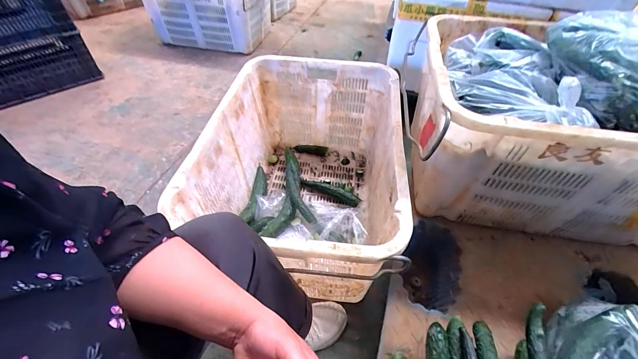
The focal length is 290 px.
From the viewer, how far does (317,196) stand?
99.4 cm

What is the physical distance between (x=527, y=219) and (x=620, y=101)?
11.74 inches

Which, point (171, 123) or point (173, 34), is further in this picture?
point (173, 34)

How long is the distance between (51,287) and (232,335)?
17.4 centimetres

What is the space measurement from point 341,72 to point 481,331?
780 millimetres

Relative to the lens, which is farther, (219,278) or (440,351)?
(440,351)

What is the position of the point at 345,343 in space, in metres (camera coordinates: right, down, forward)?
(0.065, 0.405, 0.715)

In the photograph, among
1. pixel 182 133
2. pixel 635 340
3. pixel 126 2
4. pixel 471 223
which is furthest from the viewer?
pixel 126 2

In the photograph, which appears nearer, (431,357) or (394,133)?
(431,357)

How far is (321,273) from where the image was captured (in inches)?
22.03

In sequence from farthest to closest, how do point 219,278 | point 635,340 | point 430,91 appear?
point 430,91 > point 635,340 > point 219,278

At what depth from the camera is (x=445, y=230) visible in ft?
2.583

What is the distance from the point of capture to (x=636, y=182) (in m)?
0.546

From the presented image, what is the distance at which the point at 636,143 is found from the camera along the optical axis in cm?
47.1

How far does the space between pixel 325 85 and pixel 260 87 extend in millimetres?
220

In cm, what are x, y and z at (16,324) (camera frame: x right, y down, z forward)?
(-16.1, 7.7, 15.4)

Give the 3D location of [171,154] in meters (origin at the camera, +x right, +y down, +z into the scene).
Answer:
(-0.564, -0.096, 1.108)

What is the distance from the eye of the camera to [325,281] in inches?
25.29

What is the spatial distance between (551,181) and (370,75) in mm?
578

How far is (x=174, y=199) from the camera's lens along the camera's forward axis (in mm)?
565

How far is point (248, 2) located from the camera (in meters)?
1.219

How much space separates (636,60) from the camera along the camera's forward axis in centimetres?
50.4

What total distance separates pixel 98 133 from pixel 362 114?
106.2 cm
